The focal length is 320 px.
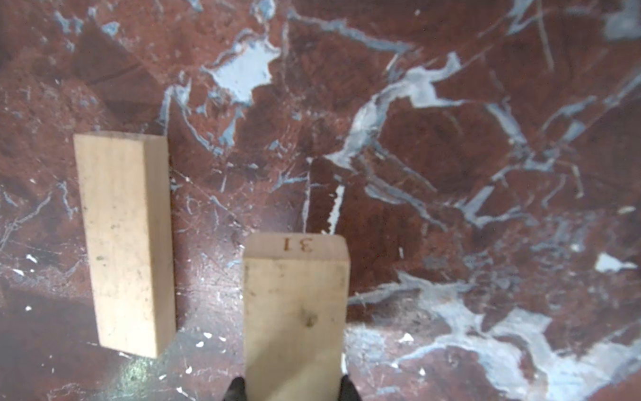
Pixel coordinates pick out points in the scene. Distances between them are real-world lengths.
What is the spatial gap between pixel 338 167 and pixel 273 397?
6.4 centimetres

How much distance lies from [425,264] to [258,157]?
6.3 cm

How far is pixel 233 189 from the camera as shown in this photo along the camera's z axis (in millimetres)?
107

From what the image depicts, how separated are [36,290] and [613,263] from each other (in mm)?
213

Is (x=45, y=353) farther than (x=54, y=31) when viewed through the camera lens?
Yes

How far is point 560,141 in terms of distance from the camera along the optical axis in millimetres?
94

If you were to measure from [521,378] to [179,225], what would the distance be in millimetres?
128

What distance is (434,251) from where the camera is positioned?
0.346 feet

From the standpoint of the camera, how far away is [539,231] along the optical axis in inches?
3.97

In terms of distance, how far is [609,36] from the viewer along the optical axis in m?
0.088

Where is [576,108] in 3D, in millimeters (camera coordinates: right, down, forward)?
(66, -23, 92)

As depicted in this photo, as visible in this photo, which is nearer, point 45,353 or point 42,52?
point 42,52

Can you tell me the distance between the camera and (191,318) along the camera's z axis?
122 mm

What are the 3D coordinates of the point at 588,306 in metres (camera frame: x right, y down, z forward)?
(0.080, 0.030, 0.105)

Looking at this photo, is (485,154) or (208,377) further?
(208,377)

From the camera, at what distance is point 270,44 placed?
3.76 inches

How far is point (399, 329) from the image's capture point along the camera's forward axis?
0.373 ft

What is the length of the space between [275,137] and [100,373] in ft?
0.436

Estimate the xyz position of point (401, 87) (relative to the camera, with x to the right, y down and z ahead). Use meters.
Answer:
(0.022, -0.030, 0.095)

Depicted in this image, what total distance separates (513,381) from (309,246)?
0.294ft

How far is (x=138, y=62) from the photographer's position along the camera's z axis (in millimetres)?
100
